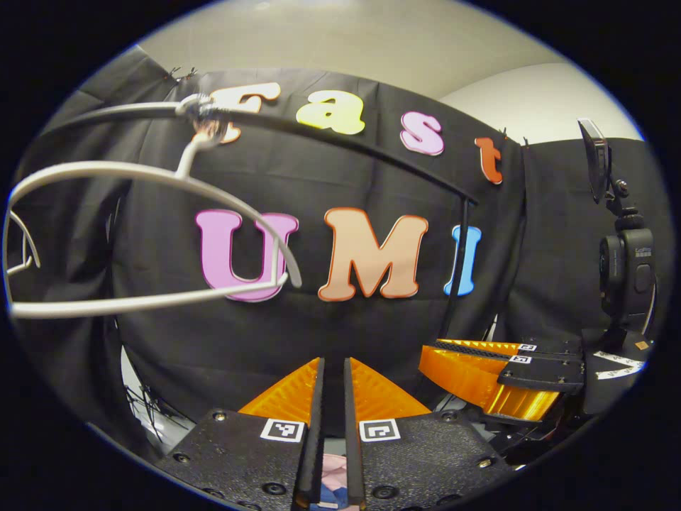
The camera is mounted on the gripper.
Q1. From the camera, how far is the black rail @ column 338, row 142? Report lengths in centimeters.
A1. 21.1 cm

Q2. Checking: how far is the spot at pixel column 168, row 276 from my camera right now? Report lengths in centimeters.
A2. 52.8 cm

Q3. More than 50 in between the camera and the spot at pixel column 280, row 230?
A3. No

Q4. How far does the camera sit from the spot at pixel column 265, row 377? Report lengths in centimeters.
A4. 60.2 cm

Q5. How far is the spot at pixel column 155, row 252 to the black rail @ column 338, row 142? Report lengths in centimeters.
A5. 64.2 cm

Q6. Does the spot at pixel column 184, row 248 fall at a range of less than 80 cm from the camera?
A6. Yes

